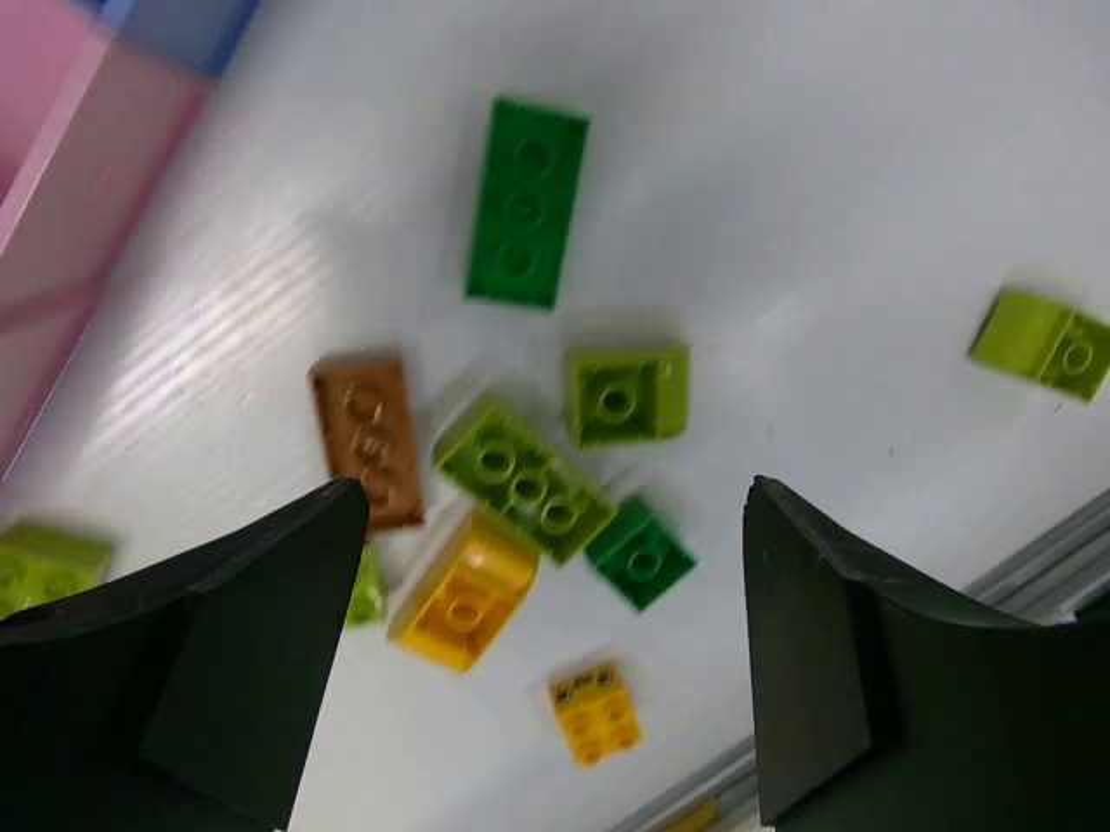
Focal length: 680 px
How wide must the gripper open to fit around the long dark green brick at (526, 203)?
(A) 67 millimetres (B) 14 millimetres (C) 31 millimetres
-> C
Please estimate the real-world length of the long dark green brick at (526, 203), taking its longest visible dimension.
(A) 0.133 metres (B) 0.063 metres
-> B
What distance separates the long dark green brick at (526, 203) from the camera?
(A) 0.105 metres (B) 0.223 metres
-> B
